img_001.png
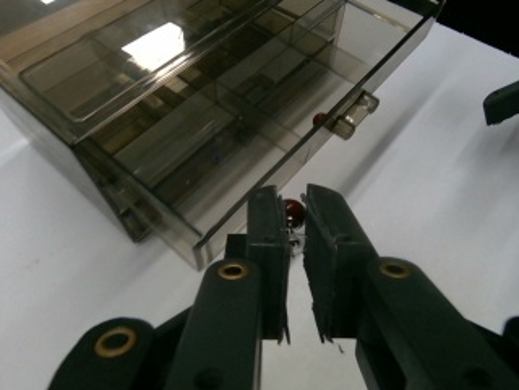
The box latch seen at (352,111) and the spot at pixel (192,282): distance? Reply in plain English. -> Estimated: 14.1 centimetres.
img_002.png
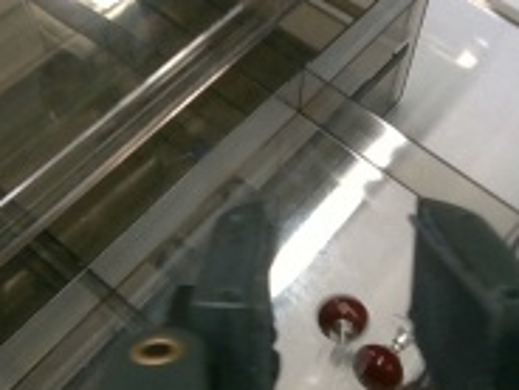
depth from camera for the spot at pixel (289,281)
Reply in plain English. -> It's roughly 22.0 centimetres from the lens.
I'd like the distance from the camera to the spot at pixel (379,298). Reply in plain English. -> It's roughly 21.7 centimetres from the lens.
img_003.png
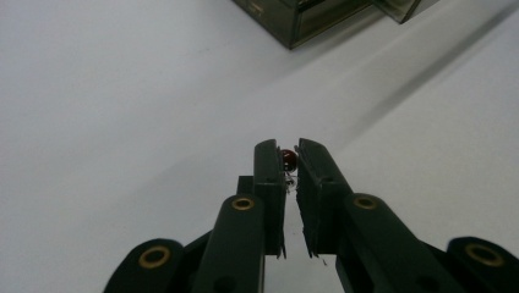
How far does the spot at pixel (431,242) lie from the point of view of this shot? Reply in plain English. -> It's 14.8 centimetres away.
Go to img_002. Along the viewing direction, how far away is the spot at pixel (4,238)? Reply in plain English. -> That's 11.7 centimetres.
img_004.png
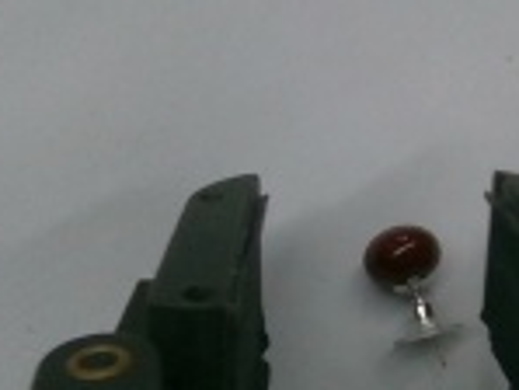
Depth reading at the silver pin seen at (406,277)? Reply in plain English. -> Close to 11.1 centimetres.
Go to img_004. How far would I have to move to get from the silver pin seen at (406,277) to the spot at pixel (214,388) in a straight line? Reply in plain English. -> That's roughly 4.9 centimetres.
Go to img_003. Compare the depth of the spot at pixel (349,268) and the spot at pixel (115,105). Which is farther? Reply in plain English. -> That's the spot at pixel (115,105).
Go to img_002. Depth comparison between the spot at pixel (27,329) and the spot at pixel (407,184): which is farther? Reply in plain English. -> The spot at pixel (407,184) is the farther one.
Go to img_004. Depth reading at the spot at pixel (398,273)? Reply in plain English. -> I'd say 11.1 centimetres.
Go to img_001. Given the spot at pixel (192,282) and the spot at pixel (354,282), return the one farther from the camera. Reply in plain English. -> It's the spot at pixel (192,282).
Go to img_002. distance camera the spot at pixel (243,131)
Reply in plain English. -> I'd estimate 15.5 centimetres.
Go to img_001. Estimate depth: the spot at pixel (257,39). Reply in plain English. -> 22.0 centimetres or so.
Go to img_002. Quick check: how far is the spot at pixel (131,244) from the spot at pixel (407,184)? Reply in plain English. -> Somewhere around 13.6 centimetres.
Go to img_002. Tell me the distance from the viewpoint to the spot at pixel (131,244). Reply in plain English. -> Approximately 14.2 centimetres.
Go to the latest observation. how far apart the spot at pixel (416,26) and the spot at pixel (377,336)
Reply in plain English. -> 5.7 centimetres
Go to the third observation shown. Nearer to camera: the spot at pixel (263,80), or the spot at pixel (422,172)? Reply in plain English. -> Looks like the spot at pixel (422,172).
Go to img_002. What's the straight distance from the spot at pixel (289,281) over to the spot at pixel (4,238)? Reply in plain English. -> About 12.1 centimetres apart.
